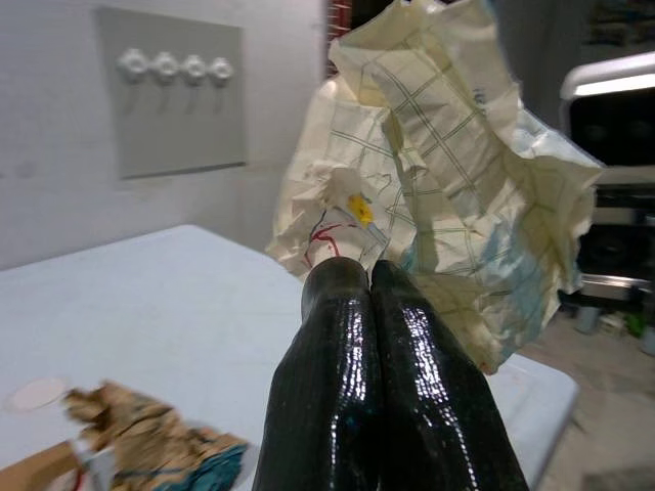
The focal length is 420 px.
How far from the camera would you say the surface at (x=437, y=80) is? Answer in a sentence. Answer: Relative to the camera, the surface at (x=437, y=80) sits at a depth of 0.106 m.
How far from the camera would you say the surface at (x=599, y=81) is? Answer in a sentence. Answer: Relative to the camera, the surface at (x=599, y=81) sits at a depth of 0.173 m.
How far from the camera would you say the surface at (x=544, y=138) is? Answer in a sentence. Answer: Relative to the camera, the surface at (x=544, y=138) sits at a depth of 0.117 m.
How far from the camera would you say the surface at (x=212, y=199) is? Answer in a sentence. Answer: Relative to the camera, the surface at (x=212, y=199) sits at a depth of 0.927 m.
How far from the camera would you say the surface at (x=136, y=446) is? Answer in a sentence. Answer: Relative to the camera, the surface at (x=136, y=446) sits at a depth of 0.274 m.
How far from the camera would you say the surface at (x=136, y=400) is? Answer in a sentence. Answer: Relative to the camera, the surface at (x=136, y=400) sits at a depth of 0.297 m.
